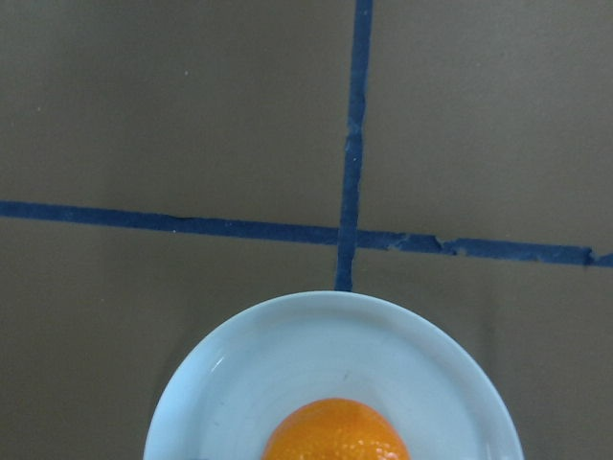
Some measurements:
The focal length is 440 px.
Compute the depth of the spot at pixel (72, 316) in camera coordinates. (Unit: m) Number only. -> 0.251
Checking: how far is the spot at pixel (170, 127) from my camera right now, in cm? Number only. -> 25.6
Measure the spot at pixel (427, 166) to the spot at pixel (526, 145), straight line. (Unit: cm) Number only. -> 5.2
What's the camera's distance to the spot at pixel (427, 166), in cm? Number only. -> 23.8
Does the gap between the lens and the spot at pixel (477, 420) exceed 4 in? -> yes
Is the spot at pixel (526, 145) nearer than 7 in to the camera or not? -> no
